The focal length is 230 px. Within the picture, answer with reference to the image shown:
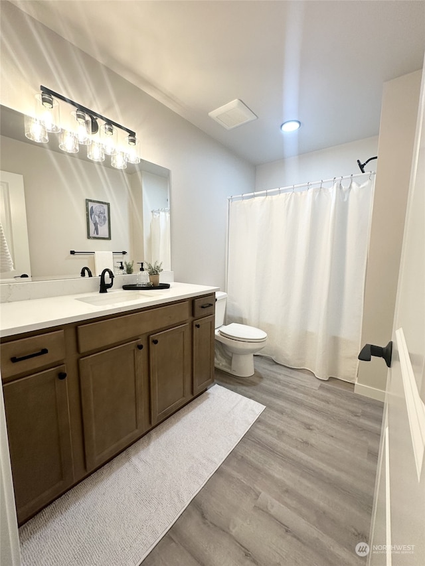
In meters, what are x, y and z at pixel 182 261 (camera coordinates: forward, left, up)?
(2.32, 0.30, 0.21)

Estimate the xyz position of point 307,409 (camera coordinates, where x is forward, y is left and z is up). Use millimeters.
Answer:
(1825, -755, -999)

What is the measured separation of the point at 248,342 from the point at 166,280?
3.13 ft

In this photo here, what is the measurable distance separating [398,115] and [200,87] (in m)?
1.52

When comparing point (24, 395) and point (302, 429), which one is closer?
point (24, 395)

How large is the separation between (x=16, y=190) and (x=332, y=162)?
297 cm

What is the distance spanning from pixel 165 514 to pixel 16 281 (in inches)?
57.3

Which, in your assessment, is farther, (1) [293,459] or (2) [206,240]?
(2) [206,240]

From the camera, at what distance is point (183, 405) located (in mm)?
1752

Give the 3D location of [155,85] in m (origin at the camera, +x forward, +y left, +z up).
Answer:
(1.82, 0.45, 1.56)

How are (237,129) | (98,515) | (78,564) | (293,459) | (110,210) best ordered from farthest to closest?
(237,129)
(110,210)
(293,459)
(98,515)
(78,564)

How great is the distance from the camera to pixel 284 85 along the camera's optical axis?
5.81 feet

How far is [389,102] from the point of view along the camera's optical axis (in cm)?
174

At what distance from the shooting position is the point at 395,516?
1.36 feet

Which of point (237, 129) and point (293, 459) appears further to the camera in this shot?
point (237, 129)

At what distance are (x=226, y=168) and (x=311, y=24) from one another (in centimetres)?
149

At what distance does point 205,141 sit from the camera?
2.45 meters

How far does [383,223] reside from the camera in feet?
5.96

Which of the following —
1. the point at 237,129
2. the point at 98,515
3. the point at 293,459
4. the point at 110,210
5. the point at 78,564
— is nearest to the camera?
the point at 78,564

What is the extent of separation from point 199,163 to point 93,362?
2.12m

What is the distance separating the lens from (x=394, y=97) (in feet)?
5.66

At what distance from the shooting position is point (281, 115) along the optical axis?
6.96 feet

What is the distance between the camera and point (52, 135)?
1438 millimetres
